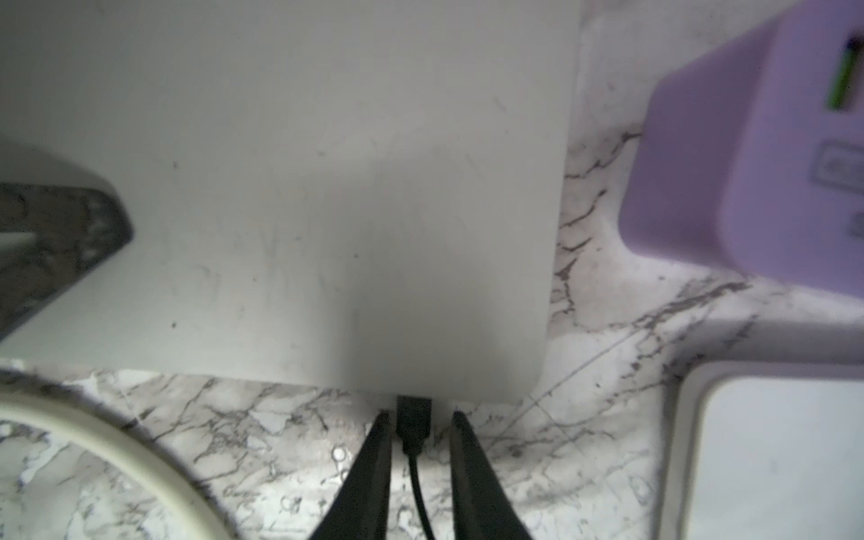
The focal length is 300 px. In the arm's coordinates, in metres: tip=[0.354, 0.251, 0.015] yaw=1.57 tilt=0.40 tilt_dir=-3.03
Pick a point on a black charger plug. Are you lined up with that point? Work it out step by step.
Black charger plug: pixel (414, 427)
Spot straight below the gripper: (424, 436)
Error right in the picture ~ -0.003 m
Error up in the picture ~ 0.005 m
Picture right, in the arm's axes = (cos(yaw), sin(yaw)) = (cos(1.57), sin(1.57)) = (0.001, 1.000)
Picture up, in the arm's axes = (-sin(yaw), cos(yaw)) = (-1.000, 0.001)
Move = error right * picture right + error up * picture up = -0.003 * (0.001, 1.000) + 0.005 * (-1.000, 0.001) = (-0.005, -0.003) m
Goal = tip + move = (0.354, 0.251) + (-0.005, -0.003) = (0.349, 0.248) m
Distance to move = sqrt((-0.005)**2 + (-0.003)**2) = 0.006 m
Lined up (within 0.02 m)? 0.006 < 0.02, so yes
